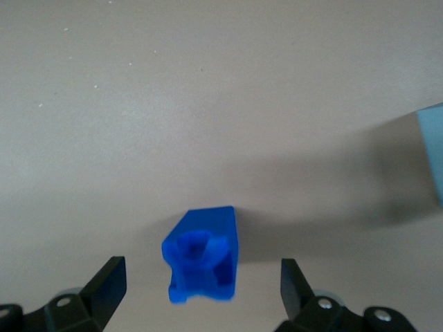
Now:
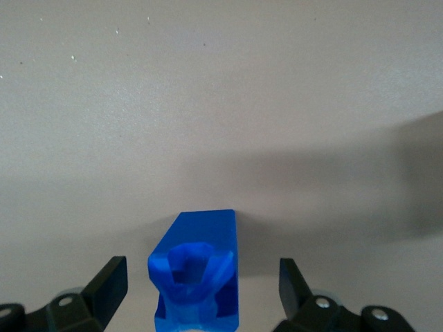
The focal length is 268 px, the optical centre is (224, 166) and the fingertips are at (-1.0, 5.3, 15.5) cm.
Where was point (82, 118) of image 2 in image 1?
[105, 135]
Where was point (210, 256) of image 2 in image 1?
[209, 240]
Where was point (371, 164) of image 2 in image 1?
[347, 162]
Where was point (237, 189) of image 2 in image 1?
[234, 189]
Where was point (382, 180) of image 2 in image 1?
[358, 176]
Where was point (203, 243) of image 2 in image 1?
[205, 231]
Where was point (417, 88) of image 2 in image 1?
[383, 96]
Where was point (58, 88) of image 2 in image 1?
[85, 112]
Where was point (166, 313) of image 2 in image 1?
[176, 284]
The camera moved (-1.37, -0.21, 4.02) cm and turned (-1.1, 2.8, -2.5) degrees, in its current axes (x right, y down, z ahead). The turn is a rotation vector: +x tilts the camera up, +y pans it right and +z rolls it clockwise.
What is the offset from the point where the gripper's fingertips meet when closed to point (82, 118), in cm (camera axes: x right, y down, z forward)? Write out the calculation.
Match in image 1: (105, 135)
Lens distortion: small
Corrected for the turn = (105, 135) rotated by (1.1, -2.8, 2.5) degrees = (90, 123)
Parallax in x = 90 - 82 = 8 px, too small to triangulate
Depth: about 21.4 cm
Right of the camera: about -11.5 cm
Down from the camera: about -3.9 cm
Offset = (right, down, depth) - fingertips = (-11.5, -3.9, 21.4) - (-1.0, 5.3, 15.5) = (-10.5, -9.2, 5.9) cm
Between the fingers? no
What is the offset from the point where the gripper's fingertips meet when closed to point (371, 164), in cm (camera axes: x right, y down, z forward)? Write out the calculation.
Match in image 1: (347, 162)
Lens distortion: small
Corrected for the turn = (347, 162) rotated by (1.1, -2.8, 2.5) degrees = (332, 162)
Parallax in x = 332 - 371 = -39 px
Pixels from centre = 332 - 224 = 108 px
Depth = (focal length * move right - pixels from centre * move ahead) / parallax = (268 * (-1.37) - 108 * 4.02) / (-39) = (-367.16 - 434.16) / (-39) = -801.32 / (-39) = 20.5 cm
Right of the camera = (x - centre x) * depth / focal length = (371 - 224) * 20.5 / 268 = 11.2 cm
Down from the camera = (y - centre y) * depth / focal length = (164 - 166) * 20.5 / 268 = -0.2 cm
Offset = (right, down, depth) - fingertips = (11.2, -0.2, 20.5) - (-1.0, 5.3, 15.5) = (12.2, -5.5, 5.0) cm
Between the fingers? no
